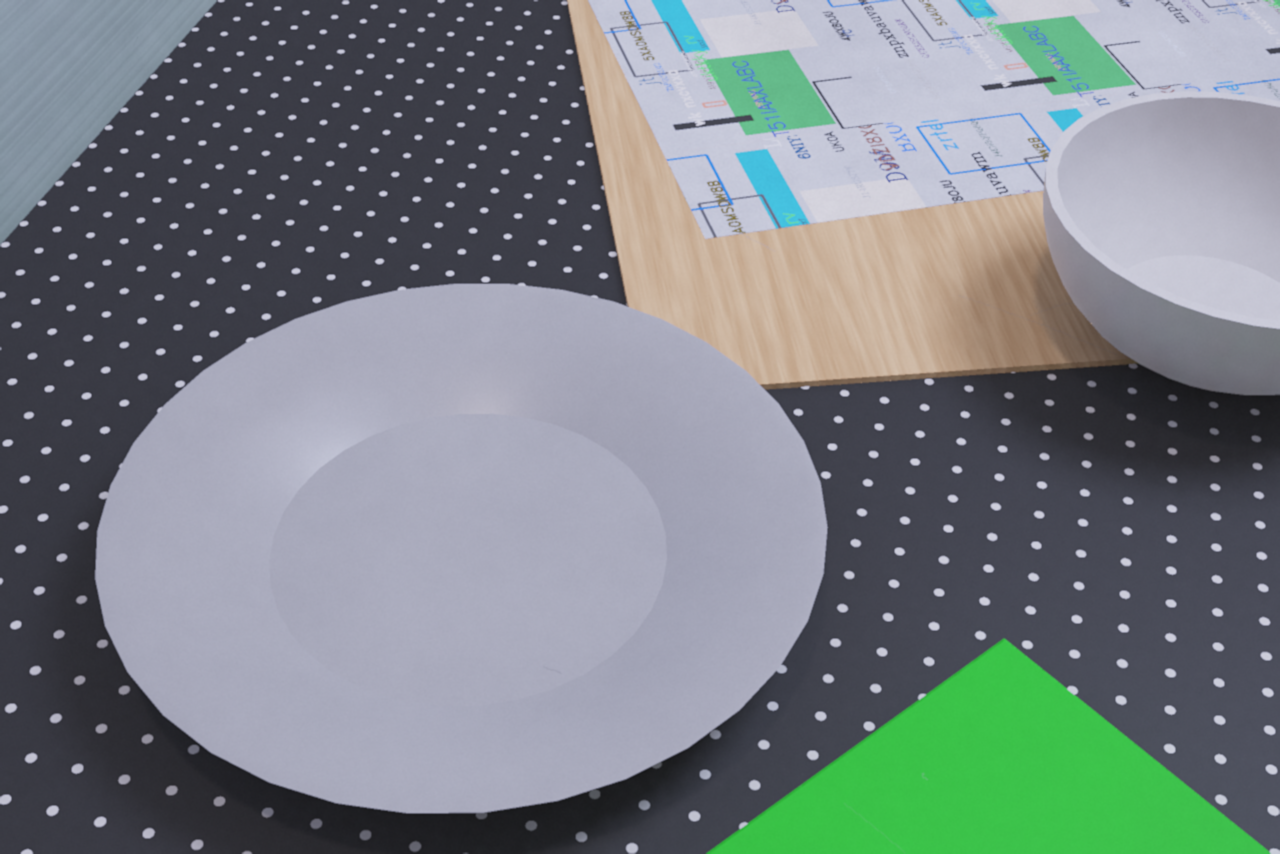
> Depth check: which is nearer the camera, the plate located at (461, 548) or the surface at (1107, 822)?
The surface at (1107, 822) is closer to the camera.
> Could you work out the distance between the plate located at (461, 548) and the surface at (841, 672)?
Close to 3.5 inches.
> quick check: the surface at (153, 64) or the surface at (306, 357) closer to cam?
The surface at (306, 357) is the nearer one.
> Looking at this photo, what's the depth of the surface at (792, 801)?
That's 12.2 inches.
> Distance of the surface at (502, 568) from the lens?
Its depth is about 14.6 inches.
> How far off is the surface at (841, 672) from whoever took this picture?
Estimated at 14.1 inches.
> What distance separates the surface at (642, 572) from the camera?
Depth: 14.6 inches.
